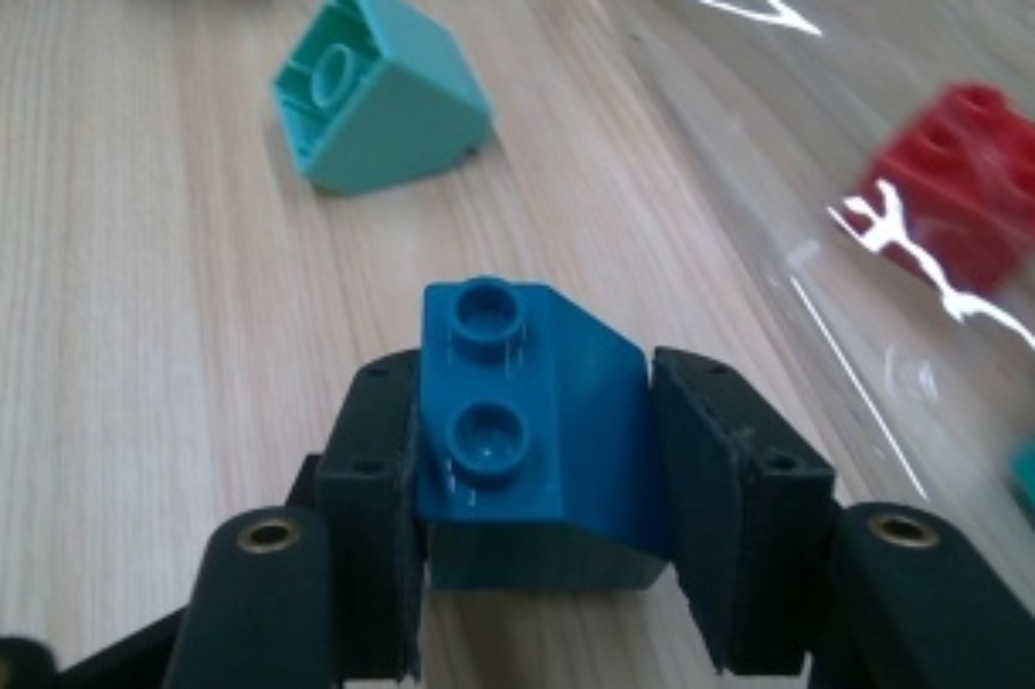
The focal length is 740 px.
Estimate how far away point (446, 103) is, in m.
0.146
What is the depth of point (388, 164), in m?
0.153
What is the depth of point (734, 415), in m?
0.079
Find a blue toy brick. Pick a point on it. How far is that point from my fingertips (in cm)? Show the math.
Where the fingertips would meet: pixel (536, 399), depth ~ 11.2 cm
Blue toy brick: pixel (381, 100), depth ~ 14.0 cm
Forward = object depth - fingertip depth = 14.0 - 11.2 = 2.8 cm
Right of the fingertips ~ -2.7 cm
Down from the fingertips ~ -5.5 cm
Total distance = sqrt(forward**2 + right**2 + down**2) = sqrt(2.8**2 + (-2.7)**2 + (-5.5)**2) = 6.7 cm
